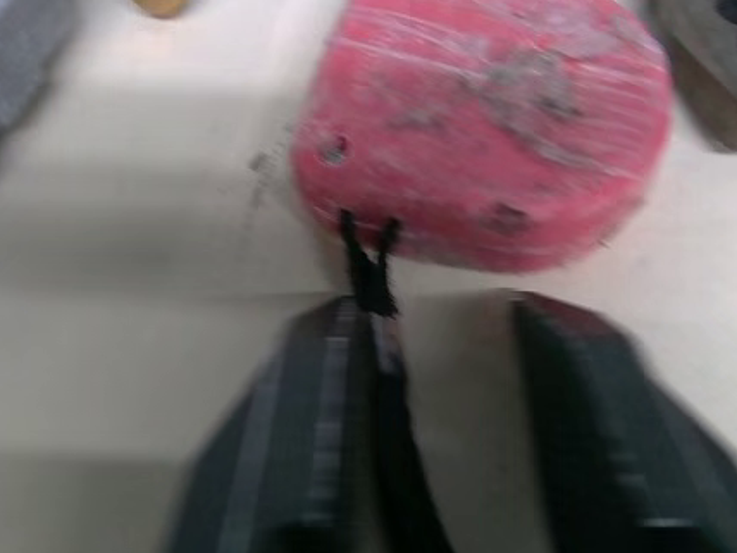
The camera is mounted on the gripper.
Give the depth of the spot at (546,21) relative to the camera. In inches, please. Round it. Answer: 5 in
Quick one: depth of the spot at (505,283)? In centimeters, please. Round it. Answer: 11 cm
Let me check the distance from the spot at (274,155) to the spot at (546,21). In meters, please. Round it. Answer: 0.06 m
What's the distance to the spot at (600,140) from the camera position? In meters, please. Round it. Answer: 0.10 m
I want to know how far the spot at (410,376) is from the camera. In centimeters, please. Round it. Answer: 10 cm
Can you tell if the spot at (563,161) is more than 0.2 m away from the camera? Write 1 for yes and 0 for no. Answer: 0
